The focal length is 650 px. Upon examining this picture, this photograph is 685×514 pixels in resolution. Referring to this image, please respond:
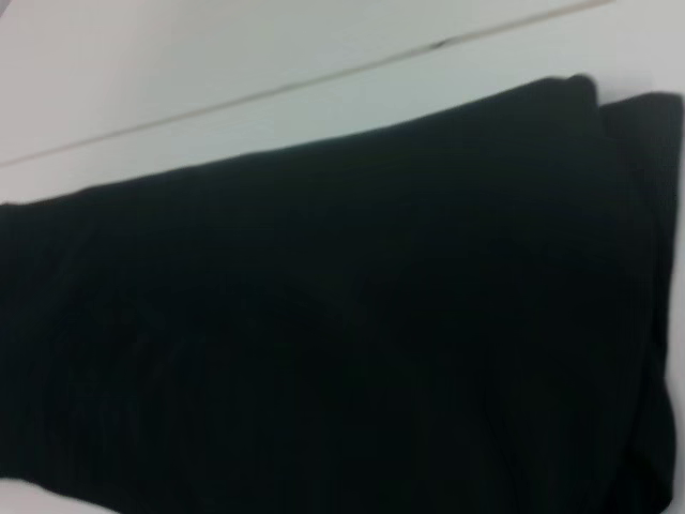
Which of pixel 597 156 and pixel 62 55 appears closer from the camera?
pixel 597 156

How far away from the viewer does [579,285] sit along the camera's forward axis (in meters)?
0.251

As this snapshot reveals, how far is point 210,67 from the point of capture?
504 mm

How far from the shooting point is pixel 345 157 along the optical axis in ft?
1.142

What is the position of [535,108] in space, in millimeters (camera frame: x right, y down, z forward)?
(87, -70, 304)

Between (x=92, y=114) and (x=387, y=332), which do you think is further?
(x=92, y=114)

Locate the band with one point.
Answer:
(343,333)

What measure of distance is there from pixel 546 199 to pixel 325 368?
120 millimetres

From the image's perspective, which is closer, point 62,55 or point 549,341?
point 549,341

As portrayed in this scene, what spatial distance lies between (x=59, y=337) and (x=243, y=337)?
150mm

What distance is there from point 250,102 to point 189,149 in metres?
0.055

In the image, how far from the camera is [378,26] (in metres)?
0.413

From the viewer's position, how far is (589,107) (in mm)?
291

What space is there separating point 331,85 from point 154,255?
15.1 centimetres

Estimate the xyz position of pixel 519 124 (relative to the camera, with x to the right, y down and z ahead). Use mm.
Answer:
(79, -62, 303)

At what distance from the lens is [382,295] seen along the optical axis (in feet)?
0.967

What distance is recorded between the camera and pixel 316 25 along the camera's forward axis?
454mm

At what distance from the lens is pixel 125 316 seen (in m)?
0.382
